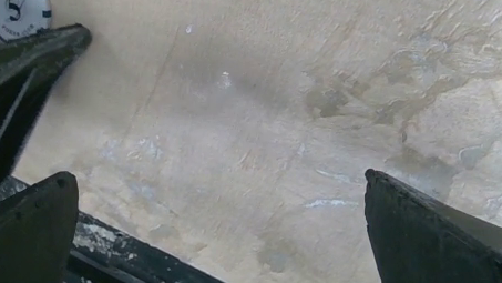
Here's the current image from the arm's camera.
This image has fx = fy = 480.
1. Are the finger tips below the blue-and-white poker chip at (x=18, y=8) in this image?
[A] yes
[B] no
A
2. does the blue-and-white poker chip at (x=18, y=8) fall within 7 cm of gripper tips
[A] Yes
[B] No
B
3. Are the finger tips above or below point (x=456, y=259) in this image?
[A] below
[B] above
B
